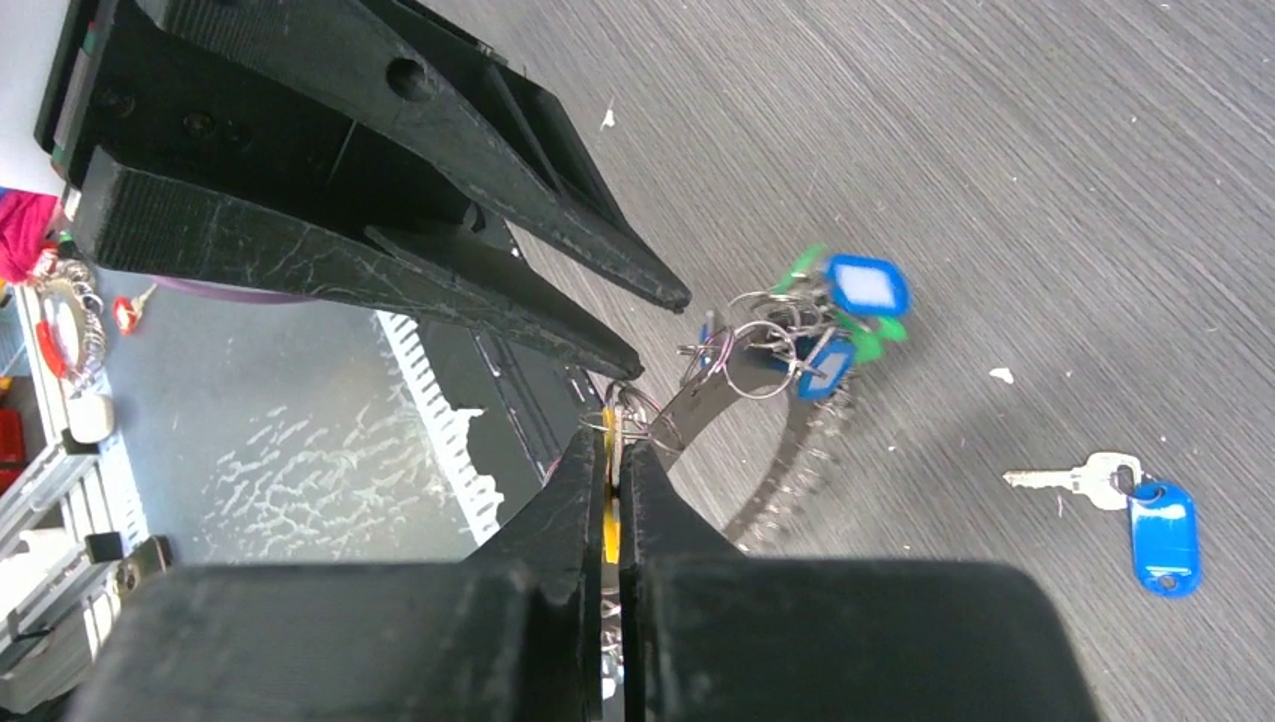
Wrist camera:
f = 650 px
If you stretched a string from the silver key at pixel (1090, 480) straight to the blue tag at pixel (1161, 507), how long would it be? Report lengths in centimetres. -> 2.7 centimetres.
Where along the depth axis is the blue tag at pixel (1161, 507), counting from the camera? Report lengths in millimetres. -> 277 millimetres.
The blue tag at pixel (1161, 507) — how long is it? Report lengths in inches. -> 1.9 inches.
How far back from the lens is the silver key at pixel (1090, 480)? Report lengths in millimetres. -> 292 millimetres.
